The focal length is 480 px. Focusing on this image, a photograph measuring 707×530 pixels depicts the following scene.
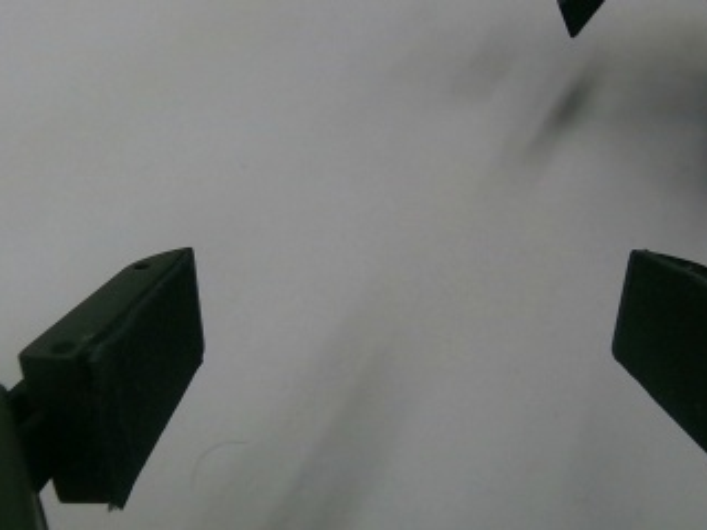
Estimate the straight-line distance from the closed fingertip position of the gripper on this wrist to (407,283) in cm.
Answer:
10.5

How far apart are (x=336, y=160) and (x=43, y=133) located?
6.15 inches

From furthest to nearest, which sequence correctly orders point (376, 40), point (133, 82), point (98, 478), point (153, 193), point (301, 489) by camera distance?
1. point (376, 40)
2. point (133, 82)
3. point (153, 193)
4. point (301, 489)
5. point (98, 478)

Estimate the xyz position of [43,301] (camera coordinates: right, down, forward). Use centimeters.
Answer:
(-12.6, 1.5, 19.4)

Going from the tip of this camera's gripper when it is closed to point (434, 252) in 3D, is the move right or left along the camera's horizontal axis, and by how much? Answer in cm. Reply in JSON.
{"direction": "right", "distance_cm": 2.7}

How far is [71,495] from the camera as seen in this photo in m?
0.067

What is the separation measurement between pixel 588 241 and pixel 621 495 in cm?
12.0

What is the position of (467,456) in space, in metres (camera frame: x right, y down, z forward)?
(0.041, 0.069, 0.172)

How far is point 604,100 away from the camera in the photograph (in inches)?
12.35

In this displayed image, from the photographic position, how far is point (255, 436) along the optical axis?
6.68 inches

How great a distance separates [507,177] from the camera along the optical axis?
262 millimetres

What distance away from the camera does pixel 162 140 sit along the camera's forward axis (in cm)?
25.8

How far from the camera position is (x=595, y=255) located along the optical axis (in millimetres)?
234

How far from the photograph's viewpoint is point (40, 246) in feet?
0.690

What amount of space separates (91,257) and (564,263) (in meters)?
0.216

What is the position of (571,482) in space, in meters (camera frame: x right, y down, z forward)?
(0.078, 0.078, 0.169)

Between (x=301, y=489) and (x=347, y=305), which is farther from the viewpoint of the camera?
(x=347, y=305)

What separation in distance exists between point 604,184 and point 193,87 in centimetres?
24.5

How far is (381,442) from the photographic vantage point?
0.564 ft

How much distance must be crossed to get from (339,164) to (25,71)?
7.82 inches

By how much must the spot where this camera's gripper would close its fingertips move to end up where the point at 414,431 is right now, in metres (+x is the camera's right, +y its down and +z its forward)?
(0.011, 0.059, 0.064)

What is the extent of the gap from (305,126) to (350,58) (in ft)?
0.261

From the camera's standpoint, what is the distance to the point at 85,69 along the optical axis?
29.0 cm

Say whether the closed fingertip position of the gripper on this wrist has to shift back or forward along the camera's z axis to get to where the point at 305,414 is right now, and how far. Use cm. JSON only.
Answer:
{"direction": "forward", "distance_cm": 6.4}

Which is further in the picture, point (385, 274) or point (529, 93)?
point (529, 93)

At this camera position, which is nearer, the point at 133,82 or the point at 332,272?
the point at 332,272

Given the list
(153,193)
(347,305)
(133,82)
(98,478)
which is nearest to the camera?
(98,478)
